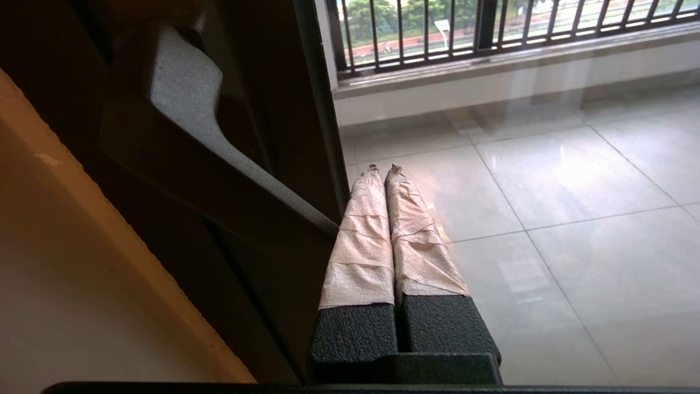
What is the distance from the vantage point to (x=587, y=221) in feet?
4.59

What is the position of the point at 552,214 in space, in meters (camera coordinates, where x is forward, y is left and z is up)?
(1.435, -0.816, -0.049)

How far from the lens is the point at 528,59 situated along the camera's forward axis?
170.0cm

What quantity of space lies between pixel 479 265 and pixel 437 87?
90.2 centimetres

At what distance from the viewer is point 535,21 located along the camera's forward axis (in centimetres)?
168.4

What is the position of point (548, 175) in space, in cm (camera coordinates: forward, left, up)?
(157.5, -87.8, 11.8)

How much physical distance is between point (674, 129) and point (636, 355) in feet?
4.02

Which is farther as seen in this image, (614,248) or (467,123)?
(467,123)

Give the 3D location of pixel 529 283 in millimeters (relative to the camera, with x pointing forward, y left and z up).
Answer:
(1239, -622, -282)

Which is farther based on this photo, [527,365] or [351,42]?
[351,42]

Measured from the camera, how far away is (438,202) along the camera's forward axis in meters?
1.52

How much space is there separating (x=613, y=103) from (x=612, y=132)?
0.25 metres

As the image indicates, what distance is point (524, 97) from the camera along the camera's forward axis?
184.2 centimetres

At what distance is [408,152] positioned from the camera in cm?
175.9

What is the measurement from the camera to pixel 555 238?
4.446 ft

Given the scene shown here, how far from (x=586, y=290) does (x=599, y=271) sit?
0.10 meters

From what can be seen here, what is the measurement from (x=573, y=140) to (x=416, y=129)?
74.4cm

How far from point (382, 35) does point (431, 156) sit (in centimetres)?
61.0

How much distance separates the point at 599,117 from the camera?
179.2 centimetres

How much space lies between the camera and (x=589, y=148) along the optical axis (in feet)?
5.44
